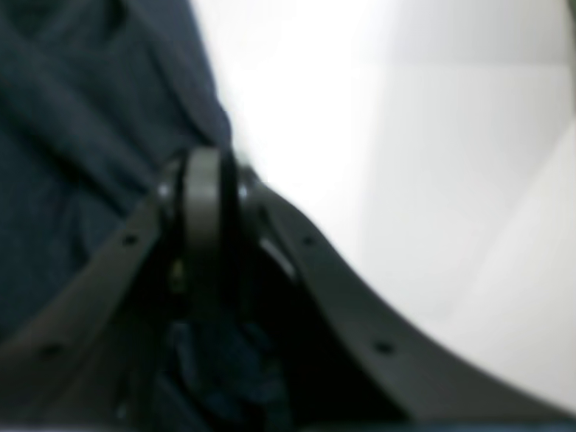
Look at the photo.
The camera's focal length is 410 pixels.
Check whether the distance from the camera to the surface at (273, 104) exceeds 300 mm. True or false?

False.

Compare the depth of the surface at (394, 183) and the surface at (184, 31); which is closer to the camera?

surface at (184, 31)

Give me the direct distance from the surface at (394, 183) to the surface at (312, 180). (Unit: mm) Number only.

52

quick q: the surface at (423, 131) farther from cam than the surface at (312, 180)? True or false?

True.

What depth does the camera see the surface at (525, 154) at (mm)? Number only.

294

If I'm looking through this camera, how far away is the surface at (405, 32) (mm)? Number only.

280

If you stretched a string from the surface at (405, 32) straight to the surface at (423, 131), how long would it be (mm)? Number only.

70

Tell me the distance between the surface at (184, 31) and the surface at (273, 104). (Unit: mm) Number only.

62

